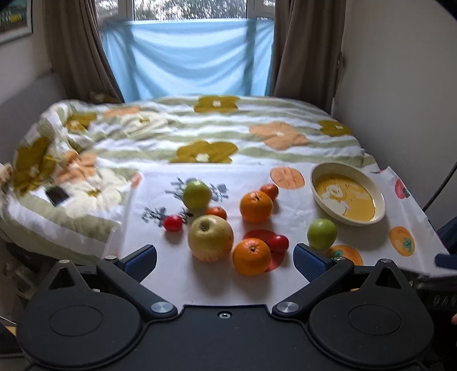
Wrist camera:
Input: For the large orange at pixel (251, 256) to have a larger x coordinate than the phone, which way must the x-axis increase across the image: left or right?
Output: right
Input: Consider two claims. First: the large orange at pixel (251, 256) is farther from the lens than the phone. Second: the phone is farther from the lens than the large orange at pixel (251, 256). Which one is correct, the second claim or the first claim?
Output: the second claim
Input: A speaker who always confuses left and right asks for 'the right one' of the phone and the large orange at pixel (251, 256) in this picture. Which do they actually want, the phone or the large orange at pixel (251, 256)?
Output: the phone
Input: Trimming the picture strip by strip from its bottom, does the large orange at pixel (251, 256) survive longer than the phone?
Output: no
